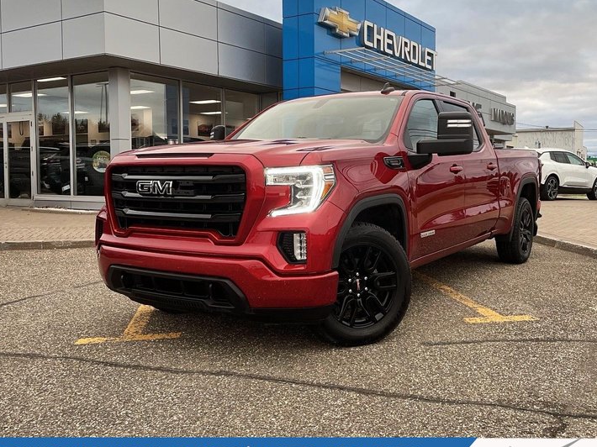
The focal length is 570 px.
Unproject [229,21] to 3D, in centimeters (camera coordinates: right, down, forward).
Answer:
(-174, -509, 1434)

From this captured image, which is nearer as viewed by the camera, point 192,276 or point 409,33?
point 192,276

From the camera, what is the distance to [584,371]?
11.0 ft

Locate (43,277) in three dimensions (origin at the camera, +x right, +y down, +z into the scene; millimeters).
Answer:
(-2812, 594, 6542)

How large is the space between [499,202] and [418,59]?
1589 cm

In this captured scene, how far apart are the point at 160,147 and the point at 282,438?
236cm

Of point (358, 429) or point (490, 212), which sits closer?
point (358, 429)

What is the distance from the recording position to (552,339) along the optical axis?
3.98 meters

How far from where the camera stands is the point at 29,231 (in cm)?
987

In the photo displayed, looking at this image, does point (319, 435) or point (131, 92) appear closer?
point (319, 435)

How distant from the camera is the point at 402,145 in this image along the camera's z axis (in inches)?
167

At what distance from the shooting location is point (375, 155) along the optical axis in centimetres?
389

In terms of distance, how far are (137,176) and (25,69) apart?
11.5m

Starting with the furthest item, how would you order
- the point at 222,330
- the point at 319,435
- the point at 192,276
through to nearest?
the point at 222,330, the point at 192,276, the point at 319,435

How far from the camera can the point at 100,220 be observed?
169 inches

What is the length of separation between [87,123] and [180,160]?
1112 centimetres

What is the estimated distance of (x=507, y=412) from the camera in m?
2.87

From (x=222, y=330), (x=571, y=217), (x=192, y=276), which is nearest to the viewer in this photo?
(x=192, y=276)

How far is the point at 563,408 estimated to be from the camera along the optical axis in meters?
2.88

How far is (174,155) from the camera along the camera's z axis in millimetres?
3709

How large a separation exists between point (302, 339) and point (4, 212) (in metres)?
11.6

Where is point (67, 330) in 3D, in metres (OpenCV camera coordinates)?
(-1.74, 0.81, 4.48)

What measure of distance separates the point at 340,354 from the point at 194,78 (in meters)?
12.0
